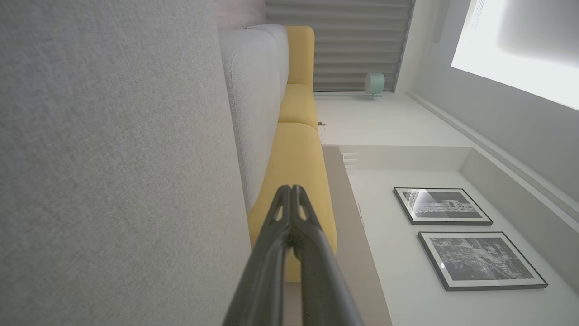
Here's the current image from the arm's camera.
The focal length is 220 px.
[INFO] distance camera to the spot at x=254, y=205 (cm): 93
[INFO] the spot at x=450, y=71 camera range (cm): 273
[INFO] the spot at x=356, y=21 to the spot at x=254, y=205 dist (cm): 343
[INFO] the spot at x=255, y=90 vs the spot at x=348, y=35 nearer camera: spot at x=255, y=90
